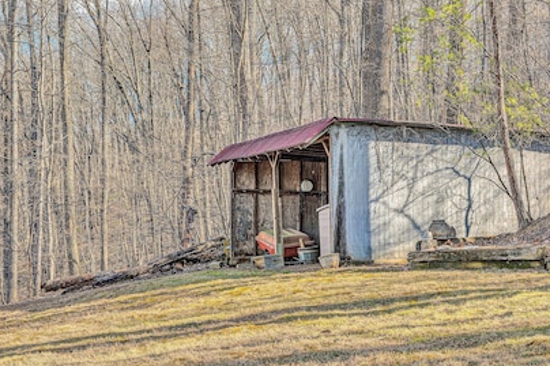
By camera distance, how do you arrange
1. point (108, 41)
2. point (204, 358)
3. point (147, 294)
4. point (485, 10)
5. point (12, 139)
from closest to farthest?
1. point (204, 358)
2. point (147, 294)
3. point (485, 10)
4. point (12, 139)
5. point (108, 41)

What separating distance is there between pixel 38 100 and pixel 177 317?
15200 millimetres

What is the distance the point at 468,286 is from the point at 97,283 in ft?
31.5

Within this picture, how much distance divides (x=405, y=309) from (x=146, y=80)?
895 inches

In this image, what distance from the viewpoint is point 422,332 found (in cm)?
483

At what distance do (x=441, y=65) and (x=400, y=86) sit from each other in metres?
8.63

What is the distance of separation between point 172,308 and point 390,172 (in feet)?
16.1

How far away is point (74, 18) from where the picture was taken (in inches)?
953

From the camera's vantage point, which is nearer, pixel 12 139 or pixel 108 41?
pixel 12 139

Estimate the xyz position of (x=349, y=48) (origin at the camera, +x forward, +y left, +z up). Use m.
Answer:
(19.78, -2.48, 4.49)

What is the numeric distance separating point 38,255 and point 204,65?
10.2m

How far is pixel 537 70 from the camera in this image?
14.2 m

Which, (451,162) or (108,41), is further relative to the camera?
(108,41)

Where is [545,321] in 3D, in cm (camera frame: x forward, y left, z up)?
(460, -216, -111)

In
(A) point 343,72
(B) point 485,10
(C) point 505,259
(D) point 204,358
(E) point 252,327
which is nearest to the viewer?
(D) point 204,358

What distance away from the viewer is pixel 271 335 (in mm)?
5463

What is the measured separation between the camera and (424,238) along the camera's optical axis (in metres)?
11.1

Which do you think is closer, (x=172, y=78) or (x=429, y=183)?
(x=429, y=183)

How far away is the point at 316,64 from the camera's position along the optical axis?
26.7 meters

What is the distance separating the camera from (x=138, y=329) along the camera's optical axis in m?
6.75

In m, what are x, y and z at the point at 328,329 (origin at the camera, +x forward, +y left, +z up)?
(5.35, -0.49, -1.33)

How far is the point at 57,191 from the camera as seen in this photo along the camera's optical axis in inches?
959

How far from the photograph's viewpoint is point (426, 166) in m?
11.2
